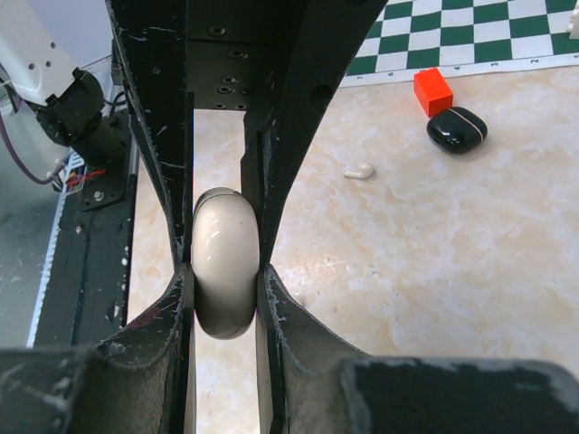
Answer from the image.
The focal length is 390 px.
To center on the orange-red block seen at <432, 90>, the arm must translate right.
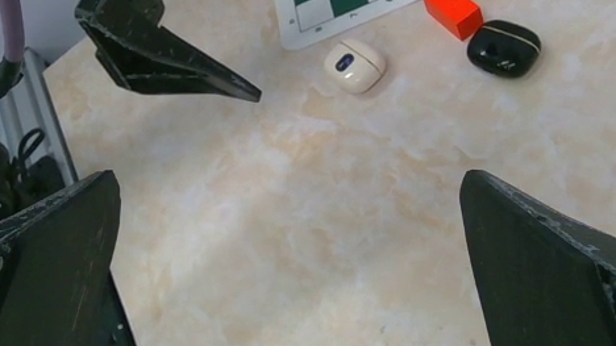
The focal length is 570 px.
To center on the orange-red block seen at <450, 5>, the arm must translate right.
